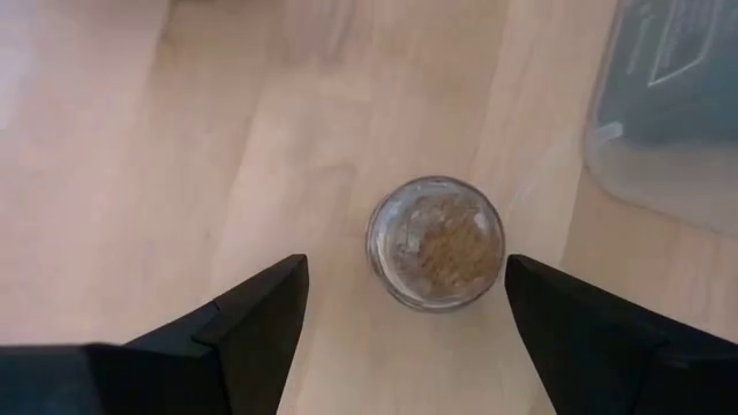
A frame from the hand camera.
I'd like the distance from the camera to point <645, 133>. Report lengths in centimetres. Around 16.1 cm
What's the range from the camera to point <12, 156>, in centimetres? Around 14.9 cm
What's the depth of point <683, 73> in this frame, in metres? Around 0.164 m
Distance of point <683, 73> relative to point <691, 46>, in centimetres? Around 1.3 cm
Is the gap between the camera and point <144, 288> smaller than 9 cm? No
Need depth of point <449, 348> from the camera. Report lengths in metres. Around 0.152 m
